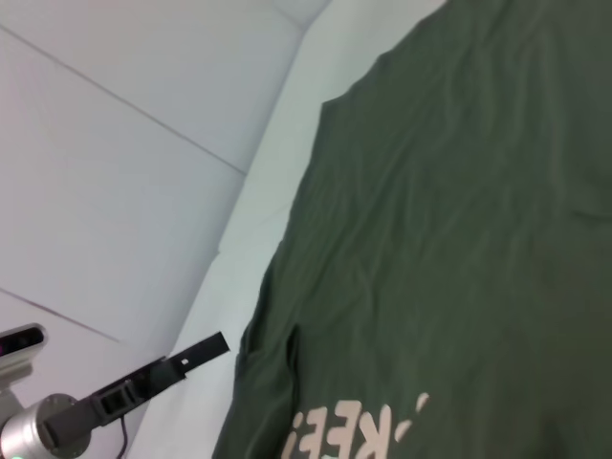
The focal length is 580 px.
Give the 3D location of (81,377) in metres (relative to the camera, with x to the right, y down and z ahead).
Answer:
(-0.366, 0.231, 0.933)

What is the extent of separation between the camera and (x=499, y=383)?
1.002 feet

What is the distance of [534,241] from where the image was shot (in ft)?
1.111

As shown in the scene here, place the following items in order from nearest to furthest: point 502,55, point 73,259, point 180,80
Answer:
point 502,55 → point 73,259 → point 180,80

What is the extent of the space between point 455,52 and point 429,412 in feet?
1.209

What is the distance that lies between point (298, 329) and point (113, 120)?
0.667 metres

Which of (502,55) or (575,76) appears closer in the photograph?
(575,76)

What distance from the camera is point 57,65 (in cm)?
102.2

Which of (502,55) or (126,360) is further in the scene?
(126,360)

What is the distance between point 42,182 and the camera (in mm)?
966

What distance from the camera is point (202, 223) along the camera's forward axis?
1.092 meters

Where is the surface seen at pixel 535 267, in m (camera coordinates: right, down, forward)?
(0.125, 0.019, 0.328)

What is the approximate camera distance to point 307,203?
72.1 centimetres

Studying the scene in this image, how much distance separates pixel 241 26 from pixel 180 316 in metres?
0.634

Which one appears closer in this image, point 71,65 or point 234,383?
point 234,383

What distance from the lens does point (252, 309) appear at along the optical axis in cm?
72.6

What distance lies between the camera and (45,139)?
3.229 feet

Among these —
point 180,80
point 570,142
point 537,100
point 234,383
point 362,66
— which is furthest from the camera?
point 180,80

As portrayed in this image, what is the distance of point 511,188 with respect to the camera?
0.384 m

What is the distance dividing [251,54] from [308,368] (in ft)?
2.961

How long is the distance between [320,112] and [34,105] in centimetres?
50.1

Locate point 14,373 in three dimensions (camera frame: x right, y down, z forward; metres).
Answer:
(-0.266, 0.126, 0.524)

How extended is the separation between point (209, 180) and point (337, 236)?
583 mm
